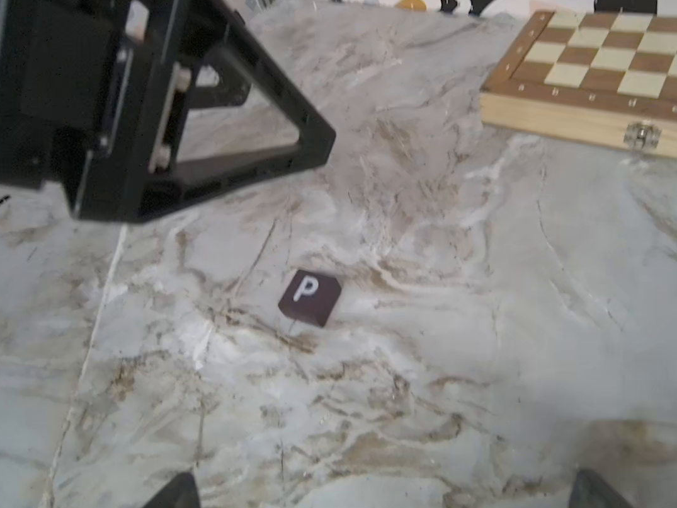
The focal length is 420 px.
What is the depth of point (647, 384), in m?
0.208
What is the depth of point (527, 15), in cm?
47.1
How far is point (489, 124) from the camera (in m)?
0.350
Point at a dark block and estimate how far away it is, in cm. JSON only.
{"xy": [313, 292], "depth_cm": 28.0}
